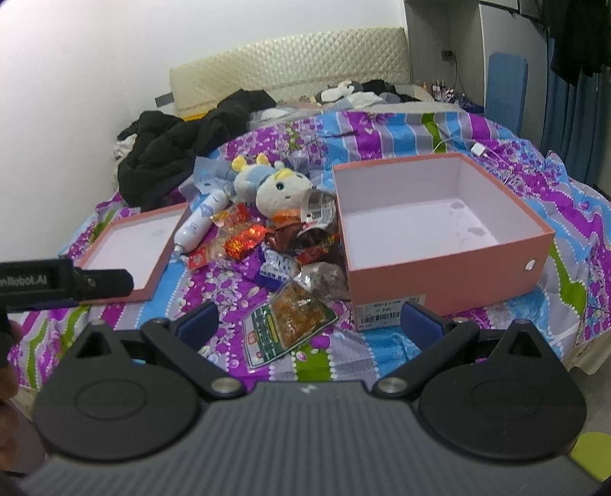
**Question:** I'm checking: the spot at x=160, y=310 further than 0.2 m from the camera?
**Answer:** Yes

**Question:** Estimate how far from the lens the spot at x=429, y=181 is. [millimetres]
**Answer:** 609

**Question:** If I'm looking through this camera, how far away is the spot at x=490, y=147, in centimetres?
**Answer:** 79.5

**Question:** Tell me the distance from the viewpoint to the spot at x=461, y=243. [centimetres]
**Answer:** 49.2

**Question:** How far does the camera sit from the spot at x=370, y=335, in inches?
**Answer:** 14.3

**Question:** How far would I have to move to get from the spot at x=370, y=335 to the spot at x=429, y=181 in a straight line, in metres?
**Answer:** 0.409

